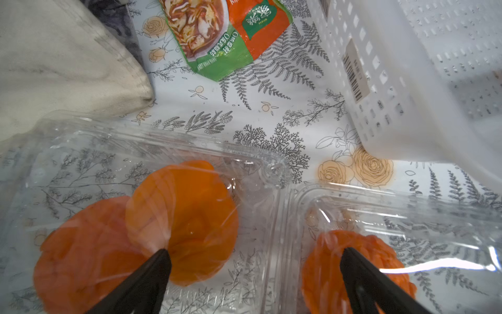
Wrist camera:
the barcode sticker located at 356,75 L/R of the fingertips	Right.
TCP vertical move in camera frame for the white basket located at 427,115	Up.
the container located at 443,238 L/R of the fingertips	Right.
fingertips to the container located at 443,238 along approach axis	45 millimetres.
the white basket left/right from fingers	Right by 69 millimetres.
